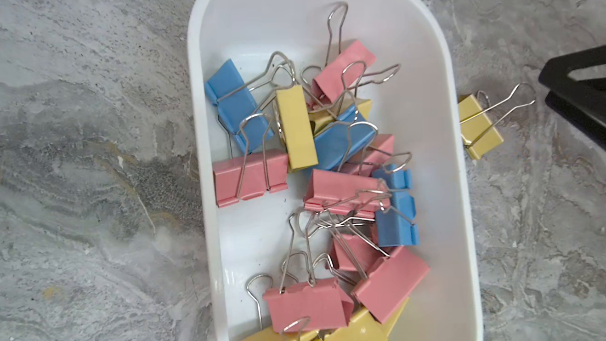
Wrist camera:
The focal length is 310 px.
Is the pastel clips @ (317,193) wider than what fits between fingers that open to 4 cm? no
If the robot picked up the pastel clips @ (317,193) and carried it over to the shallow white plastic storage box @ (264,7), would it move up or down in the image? up
